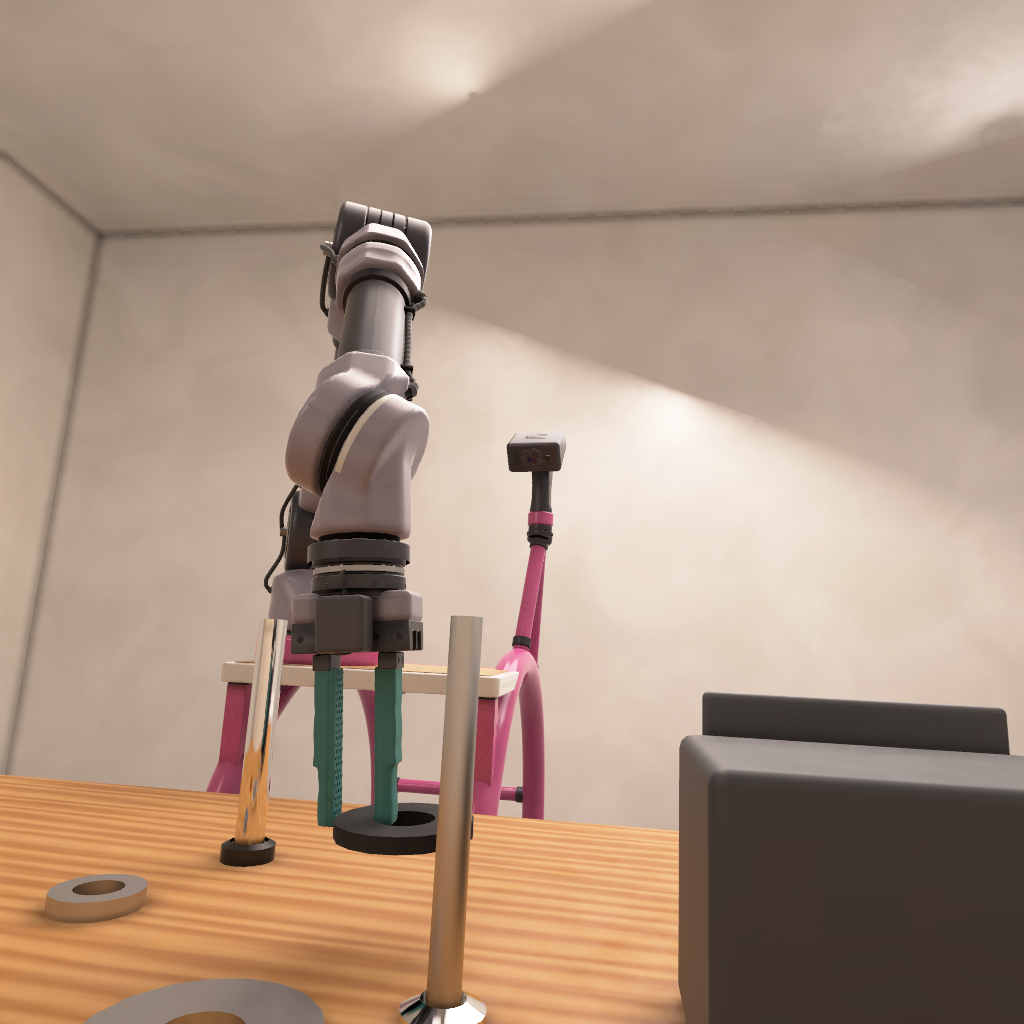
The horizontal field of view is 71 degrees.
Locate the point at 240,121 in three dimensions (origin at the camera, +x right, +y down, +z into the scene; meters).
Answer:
(-0.841, -1.209, 2.218)

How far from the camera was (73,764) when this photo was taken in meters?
2.466

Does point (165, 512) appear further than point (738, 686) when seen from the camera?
Yes

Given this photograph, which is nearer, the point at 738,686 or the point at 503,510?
the point at 738,686

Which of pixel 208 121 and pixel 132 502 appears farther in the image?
pixel 132 502

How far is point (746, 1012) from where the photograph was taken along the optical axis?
0.272 meters

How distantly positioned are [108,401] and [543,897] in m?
2.780

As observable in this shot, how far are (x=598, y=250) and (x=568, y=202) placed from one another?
0.640 feet

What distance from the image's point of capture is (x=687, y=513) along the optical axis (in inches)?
92.60

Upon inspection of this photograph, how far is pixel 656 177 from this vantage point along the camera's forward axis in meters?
2.380

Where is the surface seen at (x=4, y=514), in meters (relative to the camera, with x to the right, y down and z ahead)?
(-1.749, 0.009, 2.468)

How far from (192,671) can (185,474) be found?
28.00 inches

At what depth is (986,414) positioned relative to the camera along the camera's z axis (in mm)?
2286

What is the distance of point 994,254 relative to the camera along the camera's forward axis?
2.384 meters

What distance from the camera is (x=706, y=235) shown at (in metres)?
2.535

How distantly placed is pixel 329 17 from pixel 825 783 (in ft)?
7.061

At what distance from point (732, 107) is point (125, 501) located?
2416 mm

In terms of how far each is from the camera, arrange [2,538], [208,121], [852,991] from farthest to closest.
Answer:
[2,538] → [208,121] → [852,991]

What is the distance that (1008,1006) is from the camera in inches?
10.28

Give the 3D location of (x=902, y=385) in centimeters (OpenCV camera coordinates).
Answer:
(127.6, -41.3, 234.0)

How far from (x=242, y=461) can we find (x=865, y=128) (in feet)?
7.514

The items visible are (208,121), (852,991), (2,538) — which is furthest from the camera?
(2,538)

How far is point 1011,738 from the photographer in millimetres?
2097
